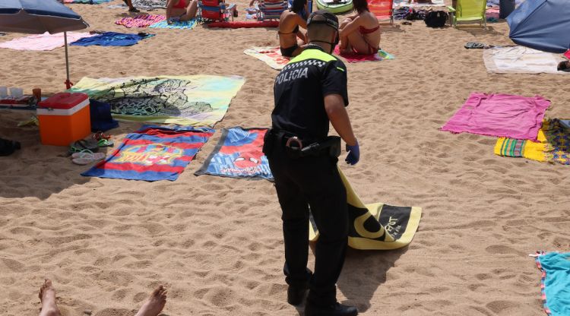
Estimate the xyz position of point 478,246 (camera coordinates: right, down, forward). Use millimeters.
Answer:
(1357, 621, 4469)

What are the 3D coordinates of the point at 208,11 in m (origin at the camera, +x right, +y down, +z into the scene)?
(-1.49, -2.86, 12.44)

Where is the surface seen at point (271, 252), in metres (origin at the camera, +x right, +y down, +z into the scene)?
(-0.09, 0.66, 4.42)

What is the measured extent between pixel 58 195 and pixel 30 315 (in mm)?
1850

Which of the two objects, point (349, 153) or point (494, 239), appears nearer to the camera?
point (349, 153)

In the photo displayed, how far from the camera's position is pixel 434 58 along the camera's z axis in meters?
9.93

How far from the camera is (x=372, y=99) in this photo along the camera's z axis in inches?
318

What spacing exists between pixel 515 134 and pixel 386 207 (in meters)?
2.49

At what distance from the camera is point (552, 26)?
6.24m

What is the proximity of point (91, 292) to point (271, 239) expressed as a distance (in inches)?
52.1

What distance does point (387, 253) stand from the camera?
439 centimetres

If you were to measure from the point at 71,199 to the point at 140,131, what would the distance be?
1717mm

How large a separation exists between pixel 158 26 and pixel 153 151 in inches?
263

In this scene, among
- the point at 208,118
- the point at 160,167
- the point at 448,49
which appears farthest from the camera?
the point at 448,49

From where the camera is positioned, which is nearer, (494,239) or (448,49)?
(494,239)

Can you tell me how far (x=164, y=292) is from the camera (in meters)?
3.63

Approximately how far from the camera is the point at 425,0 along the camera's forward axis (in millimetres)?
14930

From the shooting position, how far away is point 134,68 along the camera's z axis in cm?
941

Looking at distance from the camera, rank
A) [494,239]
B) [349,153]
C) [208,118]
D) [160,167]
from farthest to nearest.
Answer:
1. [208,118]
2. [160,167]
3. [494,239]
4. [349,153]

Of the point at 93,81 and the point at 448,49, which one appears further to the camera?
the point at 448,49

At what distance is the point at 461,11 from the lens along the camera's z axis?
1202cm

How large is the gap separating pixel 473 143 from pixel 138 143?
136 inches

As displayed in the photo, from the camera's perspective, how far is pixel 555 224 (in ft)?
15.8
